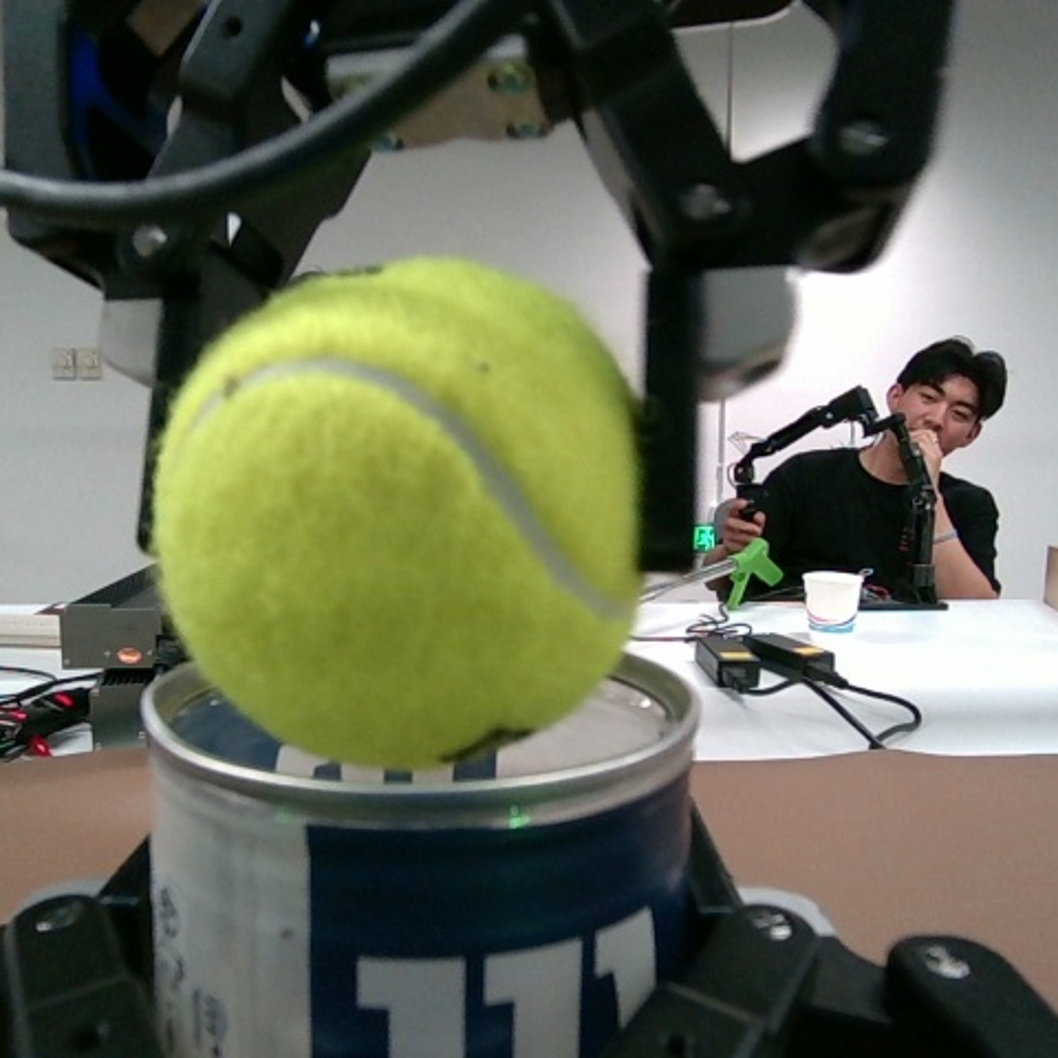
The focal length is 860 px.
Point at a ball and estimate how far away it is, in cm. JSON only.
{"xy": [400, 505], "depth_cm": 7.9}
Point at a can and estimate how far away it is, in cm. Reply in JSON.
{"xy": [424, 904], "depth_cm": 8.7}
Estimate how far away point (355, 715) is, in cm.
8.6
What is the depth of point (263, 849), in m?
0.089
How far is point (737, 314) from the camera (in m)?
0.107
